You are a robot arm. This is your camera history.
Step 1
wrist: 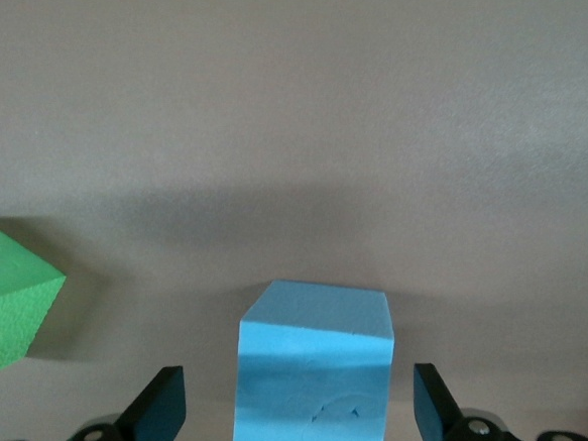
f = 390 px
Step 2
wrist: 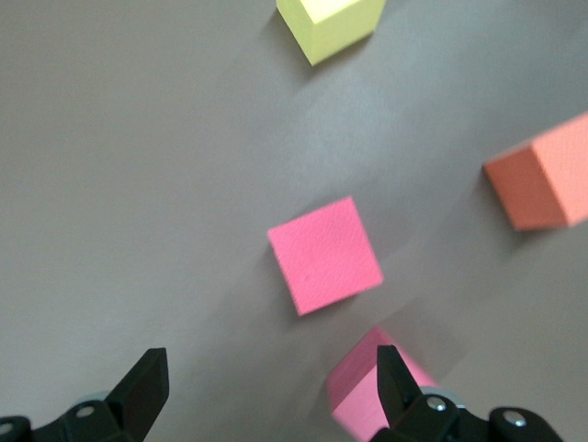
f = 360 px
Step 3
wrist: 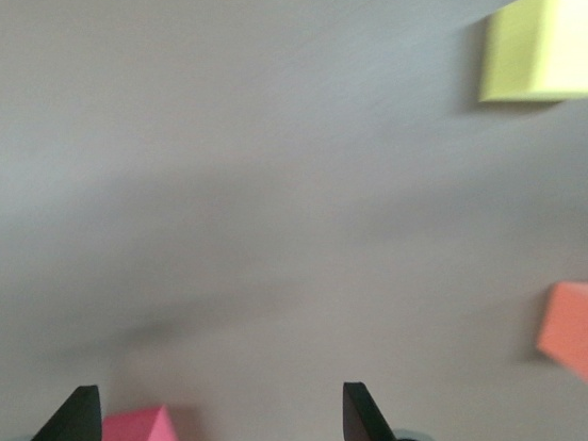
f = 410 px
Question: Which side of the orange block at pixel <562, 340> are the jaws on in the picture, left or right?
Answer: left

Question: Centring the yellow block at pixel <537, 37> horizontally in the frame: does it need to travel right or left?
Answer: left

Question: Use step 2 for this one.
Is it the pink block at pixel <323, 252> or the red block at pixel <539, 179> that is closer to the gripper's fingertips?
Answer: the pink block

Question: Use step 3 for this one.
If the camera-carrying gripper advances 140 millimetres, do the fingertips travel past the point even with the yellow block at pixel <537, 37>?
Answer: yes

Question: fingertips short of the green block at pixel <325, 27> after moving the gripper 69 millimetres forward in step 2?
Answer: yes

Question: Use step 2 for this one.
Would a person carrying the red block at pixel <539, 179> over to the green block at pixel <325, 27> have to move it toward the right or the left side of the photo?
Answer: left

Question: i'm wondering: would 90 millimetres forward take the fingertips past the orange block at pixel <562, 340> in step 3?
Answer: no

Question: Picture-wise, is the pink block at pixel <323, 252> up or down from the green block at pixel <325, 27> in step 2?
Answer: down

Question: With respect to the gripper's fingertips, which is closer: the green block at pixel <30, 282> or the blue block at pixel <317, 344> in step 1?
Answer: the blue block

